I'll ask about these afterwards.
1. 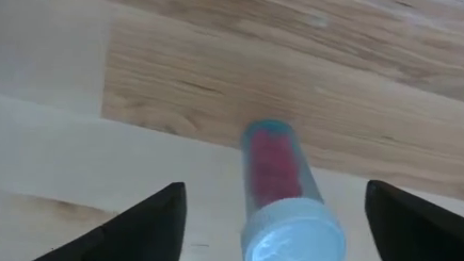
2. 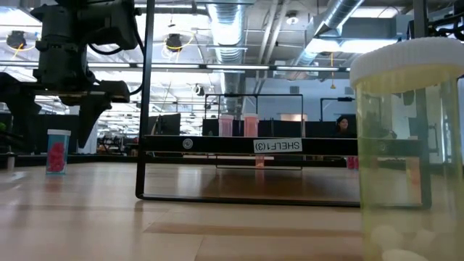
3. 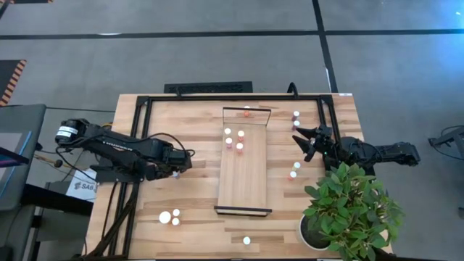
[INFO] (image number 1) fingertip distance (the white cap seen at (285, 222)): 0.029 m.
